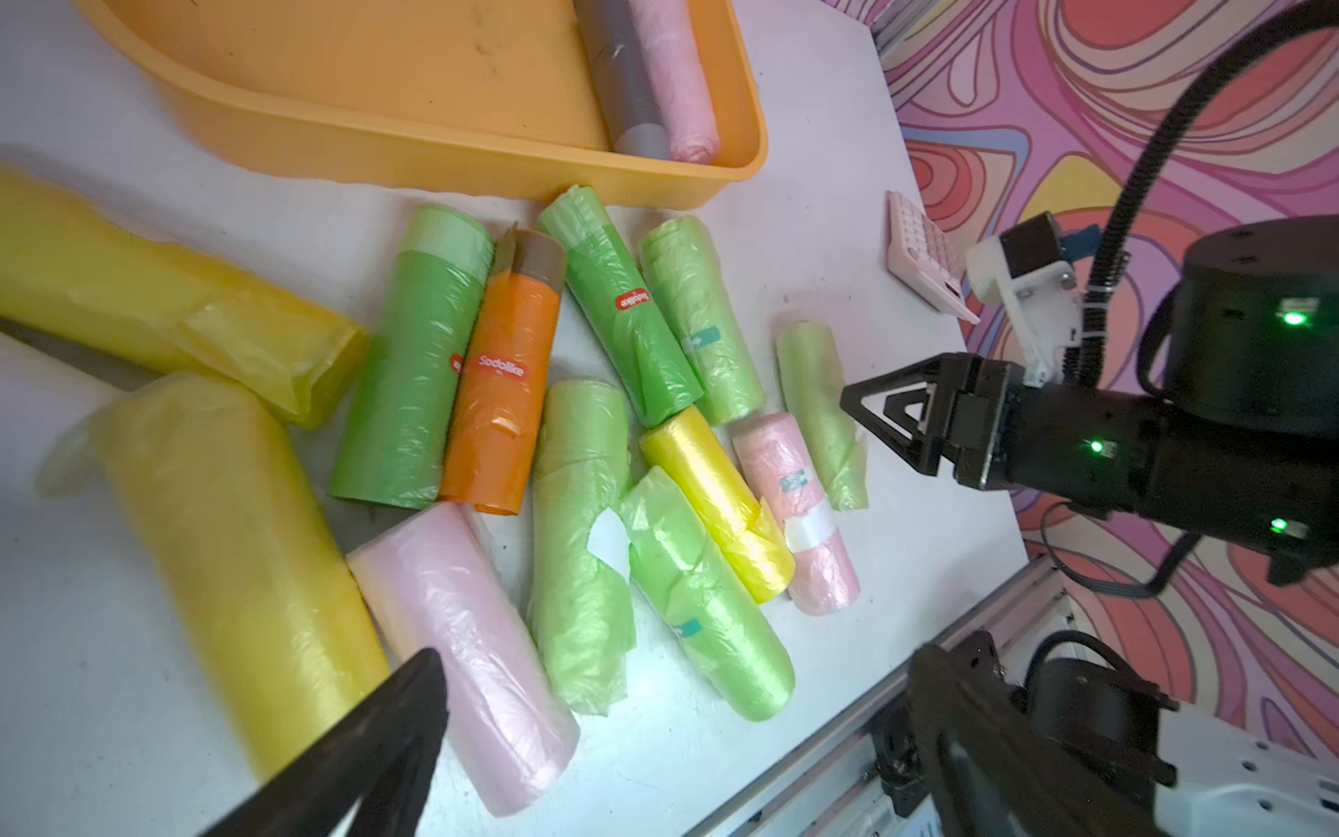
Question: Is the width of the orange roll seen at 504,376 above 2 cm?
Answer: Yes

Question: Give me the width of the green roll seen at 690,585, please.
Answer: Approximately 4.8 cm

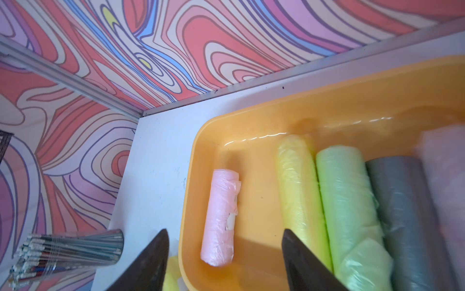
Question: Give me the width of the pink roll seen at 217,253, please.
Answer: Approximately 4.9 cm

